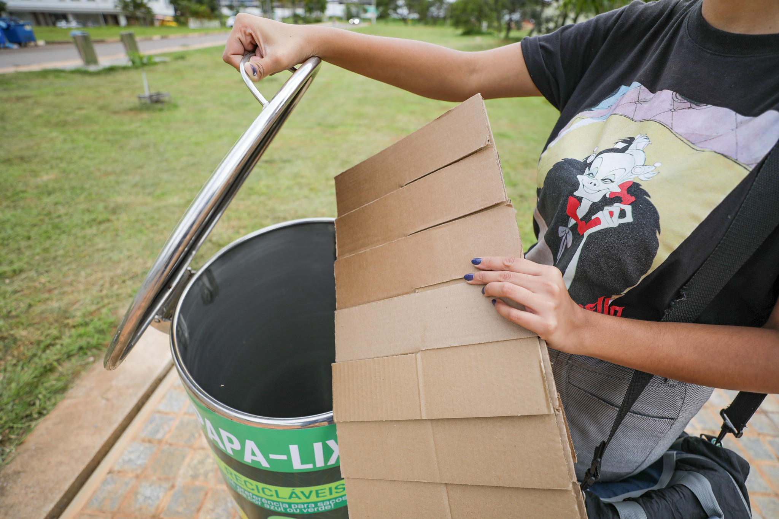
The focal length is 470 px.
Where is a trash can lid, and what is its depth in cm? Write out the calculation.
Position in the image: (205, 213)
Endpoints: (107, 367), (309, 59)
Size in pixels = sqrt((309 - 107)^2 + (367 - 59)^2) = 368 px
Actual size: about 51.5 cm
Depth = focal length * actual size / size in pixels = 470 * 51.5 / 368 = 65.8 cm
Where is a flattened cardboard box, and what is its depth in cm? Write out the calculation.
Position in the image: (445, 383)
Endpoints: (334, 393), (543, 376)
Size in pixels = sqrt((543 - 334)^2 + (393 - 376)^2) = 210 px
Actual size: about 26.4 cm
Depth = focal length * actual size / size in pixels = 470 * 26.4 / 210 = 59.1 cm
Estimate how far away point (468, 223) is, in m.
0.66
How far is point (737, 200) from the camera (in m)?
0.57
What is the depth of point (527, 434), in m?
0.54
